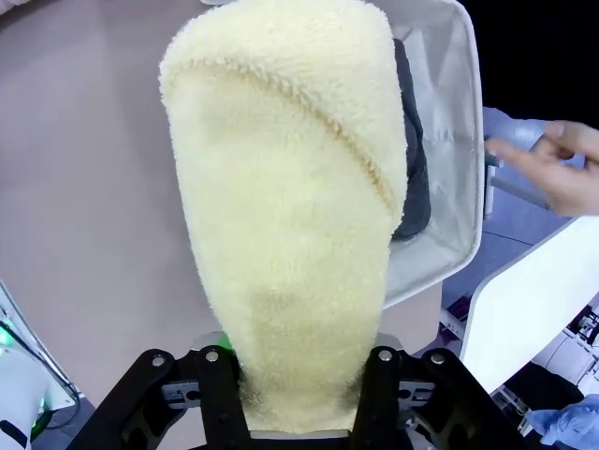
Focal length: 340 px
Question: Guess how far the surface at 178,260 is from the lens. (Unit: cm) Just the number.
Answer: 34.4

Question: Which of the two, the surface at 414,292 or the surface at 275,15, is further from the camera?
Answer: surface at 414,292

Question: If I'm looking through this camera, how far away is the surface at 561,293? (Unit: cm) Just the number.
Answer: 83.8

Question: What is the true 3D distance from the surface at 275,15 to the surface at 178,260? (Unit: cm) Just the number.
Answer: 31.6

